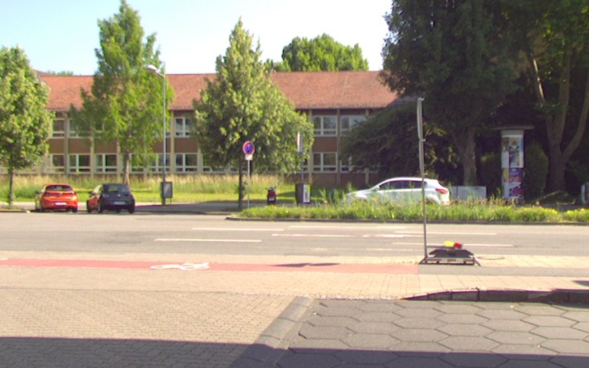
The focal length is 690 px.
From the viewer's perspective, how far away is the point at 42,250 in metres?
18.6

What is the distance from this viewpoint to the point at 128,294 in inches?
370

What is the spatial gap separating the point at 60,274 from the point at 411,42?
2757 centimetres

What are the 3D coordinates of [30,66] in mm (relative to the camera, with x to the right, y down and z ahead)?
(-22538, -9782, 59993)

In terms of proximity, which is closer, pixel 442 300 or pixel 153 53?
pixel 442 300

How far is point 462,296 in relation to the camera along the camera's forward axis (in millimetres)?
9050

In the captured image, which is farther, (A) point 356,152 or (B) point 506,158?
(A) point 356,152

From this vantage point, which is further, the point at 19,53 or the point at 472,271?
the point at 19,53

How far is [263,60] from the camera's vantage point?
33.6 metres

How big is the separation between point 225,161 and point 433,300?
79.2ft

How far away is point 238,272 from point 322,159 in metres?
56.1

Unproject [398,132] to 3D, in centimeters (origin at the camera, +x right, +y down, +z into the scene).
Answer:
(708, -343, 4657)

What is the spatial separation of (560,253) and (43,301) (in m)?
12.6

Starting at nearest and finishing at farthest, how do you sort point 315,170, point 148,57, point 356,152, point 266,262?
point 266,262
point 356,152
point 148,57
point 315,170

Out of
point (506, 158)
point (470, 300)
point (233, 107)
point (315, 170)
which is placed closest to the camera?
point (470, 300)

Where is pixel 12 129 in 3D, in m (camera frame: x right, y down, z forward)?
(-13.64, -2.57, 34.15)

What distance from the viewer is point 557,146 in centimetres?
4163

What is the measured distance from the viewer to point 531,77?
4554 centimetres

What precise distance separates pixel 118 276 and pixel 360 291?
471cm

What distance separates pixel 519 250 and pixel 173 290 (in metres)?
10.9

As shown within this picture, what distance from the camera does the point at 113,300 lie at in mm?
8868

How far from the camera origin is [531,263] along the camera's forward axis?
50.1 ft

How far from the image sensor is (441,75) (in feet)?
118
